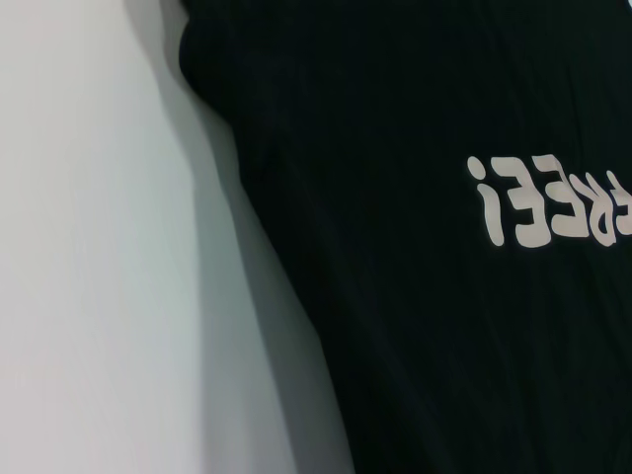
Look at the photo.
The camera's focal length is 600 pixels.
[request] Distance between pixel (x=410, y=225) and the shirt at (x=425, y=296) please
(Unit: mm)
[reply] Roughly 34 millimeters.
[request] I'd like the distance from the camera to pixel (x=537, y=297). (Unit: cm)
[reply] I'd say 31.7 centimeters.
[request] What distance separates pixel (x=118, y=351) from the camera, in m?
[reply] 0.181 meters or so.
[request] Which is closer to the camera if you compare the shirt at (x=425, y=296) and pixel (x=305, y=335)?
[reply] It looks like pixel (x=305, y=335) is nearer.
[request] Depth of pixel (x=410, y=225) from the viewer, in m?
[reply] I'd estimate 0.274 meters.
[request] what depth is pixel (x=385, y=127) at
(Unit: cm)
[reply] About 28.9 centimeters.
